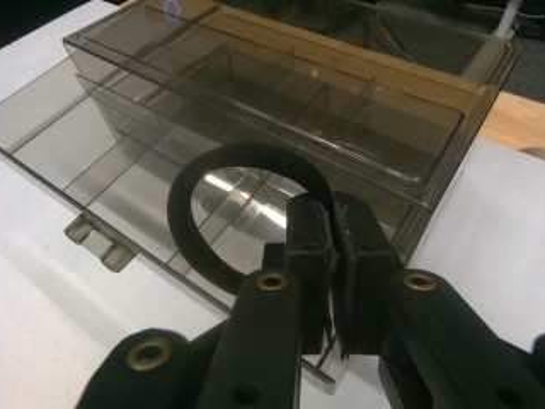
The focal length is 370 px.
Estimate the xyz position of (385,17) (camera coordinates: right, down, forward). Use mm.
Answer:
(69, -114, 222)

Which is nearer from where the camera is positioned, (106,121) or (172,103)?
(172,103)

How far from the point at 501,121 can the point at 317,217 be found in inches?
12.57

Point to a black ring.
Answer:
[208, 183]

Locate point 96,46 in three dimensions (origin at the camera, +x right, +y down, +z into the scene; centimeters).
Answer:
(-10.5, -9.5, 22.5)

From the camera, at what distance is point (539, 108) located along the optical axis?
336 millimetres

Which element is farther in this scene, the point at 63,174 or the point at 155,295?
the point at 63,174

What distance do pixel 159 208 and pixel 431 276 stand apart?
0.779 feet

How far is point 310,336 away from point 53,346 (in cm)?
20.8

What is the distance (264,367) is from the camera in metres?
0.052

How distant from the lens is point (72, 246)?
26.6cm

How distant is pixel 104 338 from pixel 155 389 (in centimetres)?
20.0

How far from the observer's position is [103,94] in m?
0.234

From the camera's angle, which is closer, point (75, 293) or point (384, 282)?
point (384, 282)

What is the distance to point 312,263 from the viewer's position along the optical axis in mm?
77

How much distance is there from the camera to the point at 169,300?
0.772 feet

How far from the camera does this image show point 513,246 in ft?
0.772

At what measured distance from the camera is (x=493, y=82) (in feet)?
0.575
